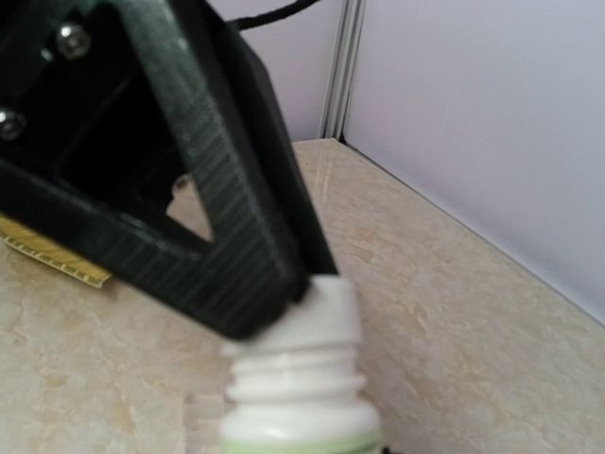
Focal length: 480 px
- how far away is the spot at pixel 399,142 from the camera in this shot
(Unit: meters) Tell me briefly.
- In this image, the depth of the spot at pixel 399,142 is roughly 0.820 meters.
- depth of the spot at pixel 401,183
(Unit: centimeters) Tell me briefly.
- The spot at pixel 401,183 appears at a camera distance of 78.6 centimeters.
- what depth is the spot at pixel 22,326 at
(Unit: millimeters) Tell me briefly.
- The distance from the camera to the spot at pixel 22,326 is 406 millimeters.
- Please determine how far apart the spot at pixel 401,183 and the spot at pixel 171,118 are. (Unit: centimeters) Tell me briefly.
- The distance from the spot at pixel 401,183 to the spot at pixel 171,118 is 73.6 centimeters.
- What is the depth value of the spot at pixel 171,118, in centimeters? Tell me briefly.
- From the lens, the spot at pixel 171,118 is about 7.8 centimeters away.
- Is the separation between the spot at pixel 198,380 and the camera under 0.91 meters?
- Yes.
